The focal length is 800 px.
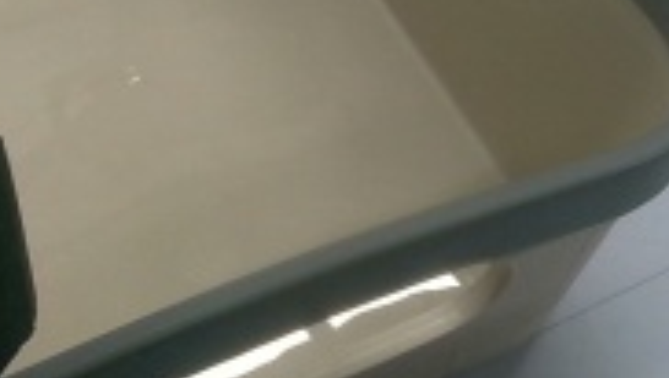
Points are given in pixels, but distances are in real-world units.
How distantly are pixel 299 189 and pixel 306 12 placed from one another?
7.2 cm

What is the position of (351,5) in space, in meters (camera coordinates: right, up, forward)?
(0.006, 0.061, 0.272)

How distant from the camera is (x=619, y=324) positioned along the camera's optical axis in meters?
0.205

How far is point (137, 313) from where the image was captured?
207mm

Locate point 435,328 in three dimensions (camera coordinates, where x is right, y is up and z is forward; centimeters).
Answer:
(2.1, -2.9, 16.2)

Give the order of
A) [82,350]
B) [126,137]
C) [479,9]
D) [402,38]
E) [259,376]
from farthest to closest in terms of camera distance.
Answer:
1. [402,38]
2. [126,137]
3. [479,9]
4. [259,376]
5. [82,350]

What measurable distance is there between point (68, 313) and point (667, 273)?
0.161 meters

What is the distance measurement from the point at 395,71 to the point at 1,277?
7.26 inches

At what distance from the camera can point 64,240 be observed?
221 millimetres

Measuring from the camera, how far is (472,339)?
0.178 meters

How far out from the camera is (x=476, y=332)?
175 mm

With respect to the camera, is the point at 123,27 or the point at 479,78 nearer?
the point at 479,78

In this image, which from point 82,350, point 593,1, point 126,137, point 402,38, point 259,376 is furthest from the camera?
point 402,38

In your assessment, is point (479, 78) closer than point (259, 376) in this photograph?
No

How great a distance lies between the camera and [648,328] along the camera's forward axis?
8.06 inches

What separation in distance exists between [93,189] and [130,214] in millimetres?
15

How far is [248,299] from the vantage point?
0.112 meters

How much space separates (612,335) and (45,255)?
153 mm

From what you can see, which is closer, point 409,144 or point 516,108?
point 516,108

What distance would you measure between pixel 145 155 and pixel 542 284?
0.409ft

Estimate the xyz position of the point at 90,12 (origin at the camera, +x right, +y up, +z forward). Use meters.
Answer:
(-0.080, 0.058, 0.272)

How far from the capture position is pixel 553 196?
12.3 cm

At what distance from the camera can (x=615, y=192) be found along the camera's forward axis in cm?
12.8
